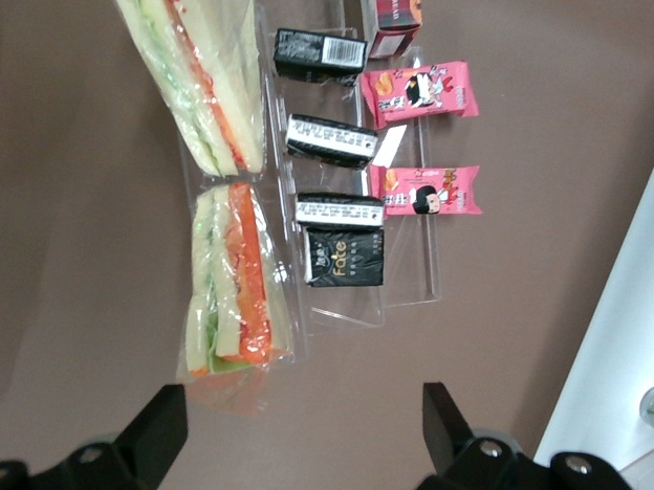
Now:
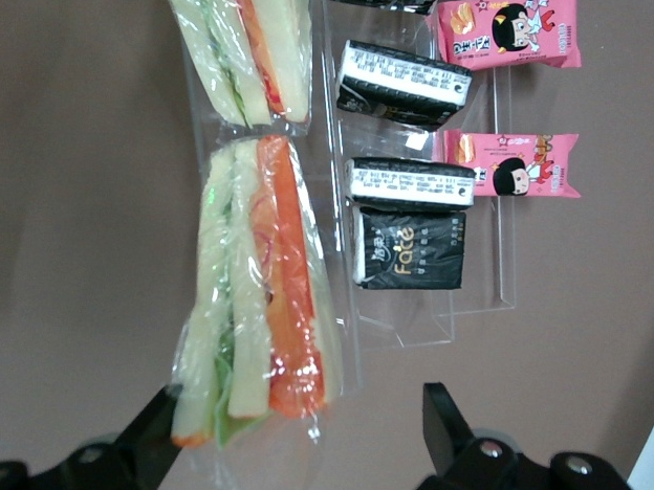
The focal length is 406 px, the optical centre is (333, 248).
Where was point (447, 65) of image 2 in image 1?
[360, 129]
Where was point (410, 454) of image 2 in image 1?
[364, 422]
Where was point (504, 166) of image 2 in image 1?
[420, 192]
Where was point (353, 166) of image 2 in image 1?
[297, 200]
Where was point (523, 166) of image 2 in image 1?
[435, 192]
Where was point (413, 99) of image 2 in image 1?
[337, 154]
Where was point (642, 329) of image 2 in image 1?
[548, 315]
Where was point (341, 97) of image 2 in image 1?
[289, 150]
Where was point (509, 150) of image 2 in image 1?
[424, 180]
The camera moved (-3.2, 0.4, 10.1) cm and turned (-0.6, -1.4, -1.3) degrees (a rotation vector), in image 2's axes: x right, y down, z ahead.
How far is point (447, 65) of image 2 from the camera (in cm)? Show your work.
In image 1: (360, 129)
Lens distortion: small
Without the rotation = (360, 129) rotated by (0.6, 1.4, 1.3) degrees = (373, 125)
Parallax in x = 373 - 447 = -74 px
Pixels from centre = 373 - 333 = 40 px
Depth = (focal length * move right - pixels from centre * move ahead) / parallax = (406 * (-3.2) - 40 * 10.1) / (-74) = (-1299.2 - 404) / (-74) = -1703.2 / (-74) = 23.0 cm
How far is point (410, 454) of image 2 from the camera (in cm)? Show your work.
In image 1: (364, 422)
Lens distortion: small
Without the rotation = (364, 422) rotated by (0.6, 1.4, 1.3) degrees = (370, 418)
Parallax in x = 370 - 410 = -40 px
Pixels from centre = 370 - 333 = 37 px
Depth = (focal length * move right - pixels from centre * move ahead) / parallax = (406 * (-3.2) - 37 * 10.1) / (-40) = (-1299.2 - 373.7) / (-40) = -1672.9 / (-40) = 41.8 cm
